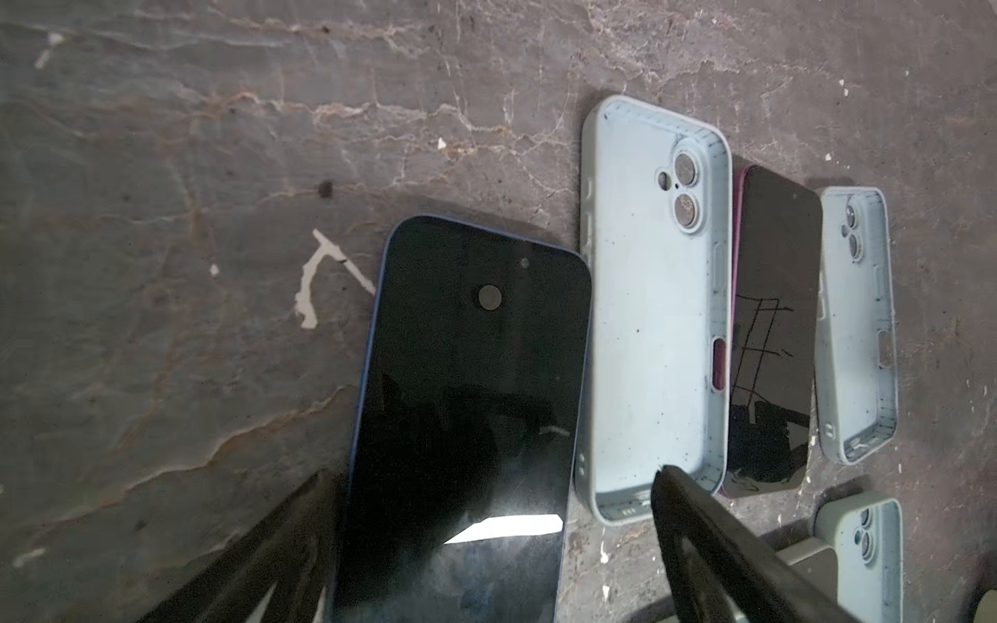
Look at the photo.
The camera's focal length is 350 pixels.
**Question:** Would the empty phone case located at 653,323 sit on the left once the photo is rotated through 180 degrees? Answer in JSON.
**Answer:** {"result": "yes"}

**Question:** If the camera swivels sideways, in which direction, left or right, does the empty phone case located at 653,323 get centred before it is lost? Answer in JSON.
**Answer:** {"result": "right"}

